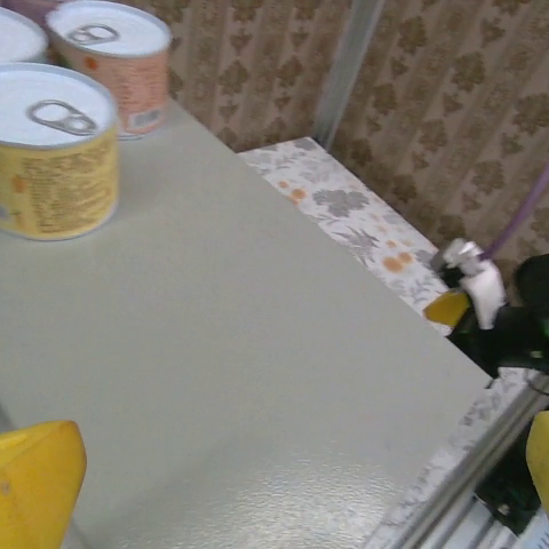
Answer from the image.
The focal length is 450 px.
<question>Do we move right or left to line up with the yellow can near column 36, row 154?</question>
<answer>Left.</answer>
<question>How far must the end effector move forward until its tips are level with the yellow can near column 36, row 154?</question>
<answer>0.139 metres.</answer>
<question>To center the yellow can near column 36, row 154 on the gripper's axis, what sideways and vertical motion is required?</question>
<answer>Left: 0.123 metres and up: 0.033 metres.</answer>
